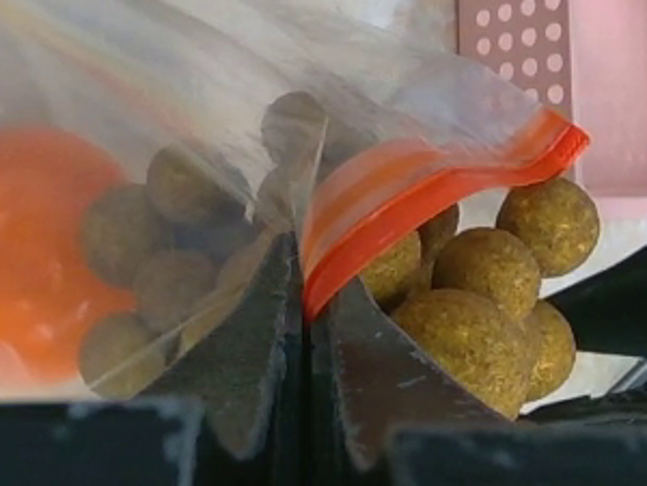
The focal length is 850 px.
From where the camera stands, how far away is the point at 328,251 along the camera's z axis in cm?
13.0

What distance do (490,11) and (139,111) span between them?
20.0 cm

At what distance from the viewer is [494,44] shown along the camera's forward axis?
425 millimetres

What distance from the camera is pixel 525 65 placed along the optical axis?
409mm

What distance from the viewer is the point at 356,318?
0.108 m

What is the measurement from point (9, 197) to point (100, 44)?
7.6cm

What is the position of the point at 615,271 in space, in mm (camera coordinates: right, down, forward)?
(93, 8, 272)

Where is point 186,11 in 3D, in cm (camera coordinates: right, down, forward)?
(-5.9, -9.9, 35.1)

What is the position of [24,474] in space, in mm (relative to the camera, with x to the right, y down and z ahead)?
(-12, 9, 34)

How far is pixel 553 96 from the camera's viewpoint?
1.298 ft

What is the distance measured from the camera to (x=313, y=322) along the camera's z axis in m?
0.109

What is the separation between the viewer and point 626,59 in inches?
21.10

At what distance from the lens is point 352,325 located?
0.106 m

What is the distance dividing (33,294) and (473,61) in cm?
25.6

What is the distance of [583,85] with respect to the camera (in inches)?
20.18
